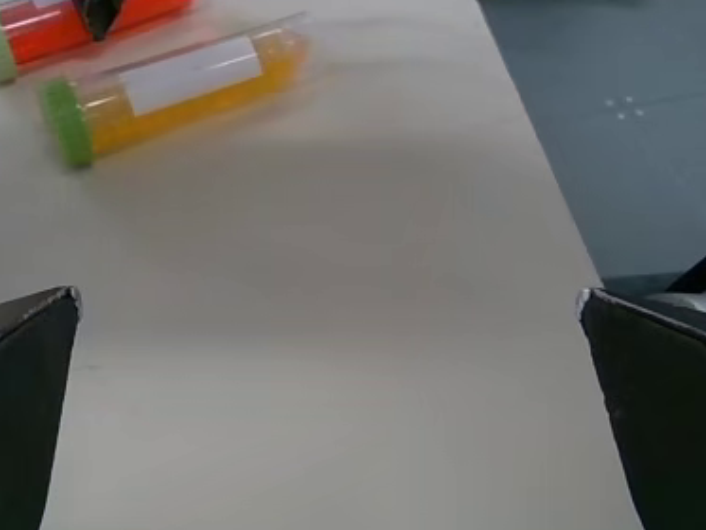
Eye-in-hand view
**Question:** What's the camera depth reading for the surface at (48, 182), in cm? Answer in JSON.
**Answer:** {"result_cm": 29.1}

**Question:** How much distance lies between the surface at (315, 88) and the surface at (212, 125), point to point, in cm? Answer in JSON.
**Answer:** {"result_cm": 5.0}

**Question:** Which is further into the scene, the surface at (315, 88) or the surface at (703, 335)? Answer in JSON.
**Answer:** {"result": "surface at (315, 88)"}

**Question:** what is distance of the surface at (502, 76) to the camera
(in cm) Answer in JSON.
**Answer:** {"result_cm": 34.3}

**Question:** How far is the surface at (212, 125) from me, looking through this camera, in cm? Answer in JSON.
**Answer:** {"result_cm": 31.2}

